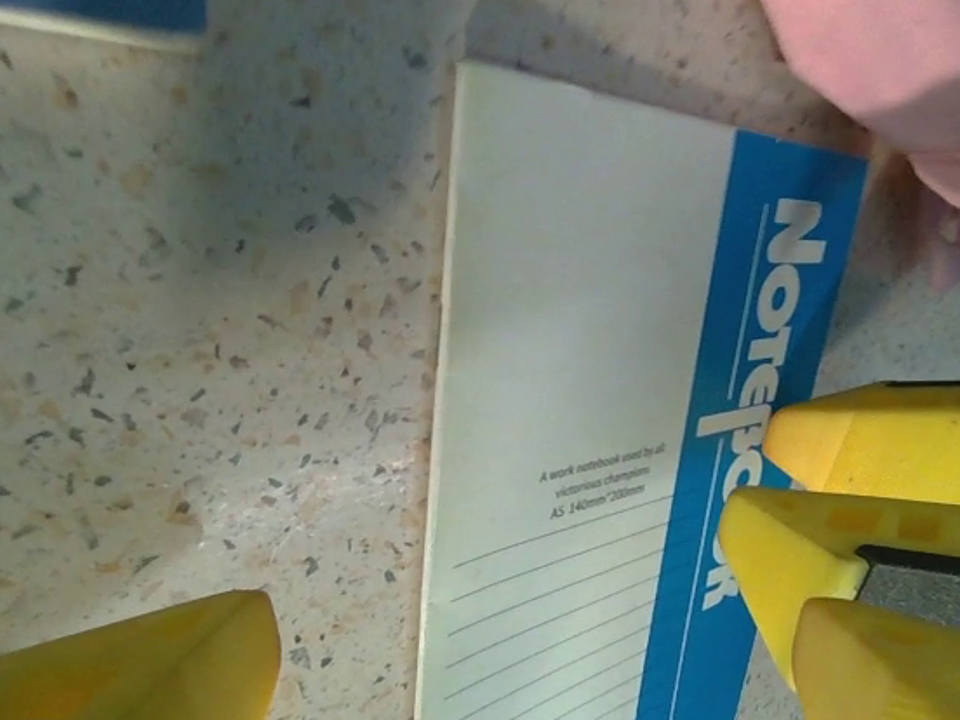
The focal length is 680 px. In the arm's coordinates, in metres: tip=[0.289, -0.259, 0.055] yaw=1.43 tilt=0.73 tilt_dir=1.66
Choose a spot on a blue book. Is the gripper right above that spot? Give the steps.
Blue book: pixel (145, 6)
Where the gripper would land: (383, 514)
Gap right in the picture: about -0.027 m
Gap up in the picture: about 0.079 m
Picture right, in the arm's axes = (cos(yaw), sin(yaw)) = (cos(1.43), sin(1.43)) = (0.140, 0.990)
Picture up, in the arm's axes = (-sin(yaw), cos(yaw)) = (-0.990, 0.140)
Move = gap right * picture right + gap up * picture up = -0.027 * (0.140, 0.990) + 0.079 * (-0.990, 0.140) = (-0.082, -0.016) m
New position = tip + move = (0.289, -0.259) + (-0.082, -0.016) = (0.207, -0.275) m
Distance to move = sqrt((-0.082)^2 + (-0.016)^2) = 0.084 m
Lined up (within 0.02 m)? 0.084 >= 0.02, so no
